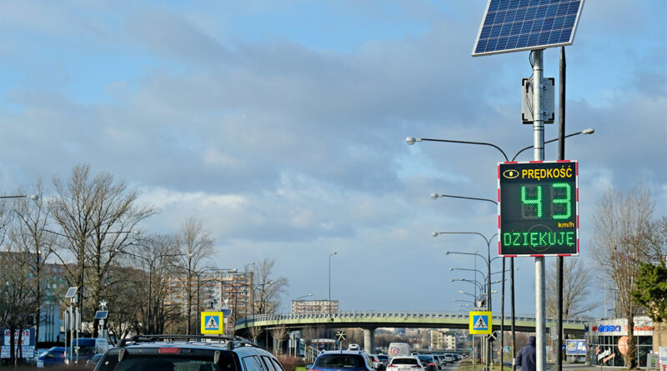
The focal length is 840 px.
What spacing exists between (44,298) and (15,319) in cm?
1287

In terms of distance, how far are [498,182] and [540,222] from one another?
2.98 feet

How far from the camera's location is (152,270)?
77125 millimetres

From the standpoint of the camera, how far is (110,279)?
6525 cm

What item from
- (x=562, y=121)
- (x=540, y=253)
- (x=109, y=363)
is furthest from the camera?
(x=562, y=121)

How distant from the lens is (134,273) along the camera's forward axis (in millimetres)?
72375

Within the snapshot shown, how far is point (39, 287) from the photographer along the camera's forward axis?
6744 cm

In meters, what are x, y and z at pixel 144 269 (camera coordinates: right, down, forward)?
(-17.54, 7.82, 78.00)

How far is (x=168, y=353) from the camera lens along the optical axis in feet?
27.5

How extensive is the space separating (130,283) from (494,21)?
201 ft

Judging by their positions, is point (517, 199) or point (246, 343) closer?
point (246, 343)

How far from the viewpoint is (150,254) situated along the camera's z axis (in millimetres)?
79812

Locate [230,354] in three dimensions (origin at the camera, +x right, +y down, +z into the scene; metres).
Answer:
(-1.05, 1.72, 8.52)

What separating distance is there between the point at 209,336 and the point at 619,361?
7639 cm

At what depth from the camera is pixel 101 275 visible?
62.8 m

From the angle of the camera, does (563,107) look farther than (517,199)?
Yes

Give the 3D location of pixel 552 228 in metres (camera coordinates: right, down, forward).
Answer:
(3.45, 0.68, 13.23)

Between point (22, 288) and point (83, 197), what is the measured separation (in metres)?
8.02

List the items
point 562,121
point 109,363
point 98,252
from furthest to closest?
point 98,252, point 562,121, point 109,363

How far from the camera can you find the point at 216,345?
352 inches

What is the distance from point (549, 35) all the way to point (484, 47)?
121 cm

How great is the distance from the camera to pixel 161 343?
898cm
